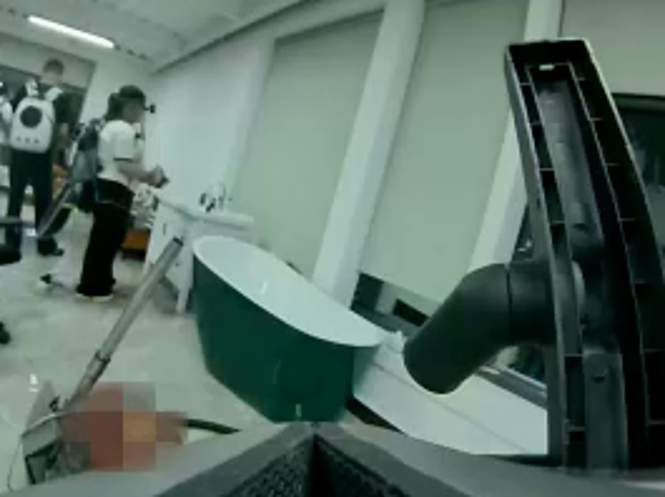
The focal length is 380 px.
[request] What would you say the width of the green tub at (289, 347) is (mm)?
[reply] 969 mm
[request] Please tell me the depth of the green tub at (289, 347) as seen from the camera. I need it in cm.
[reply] 162.1 cm
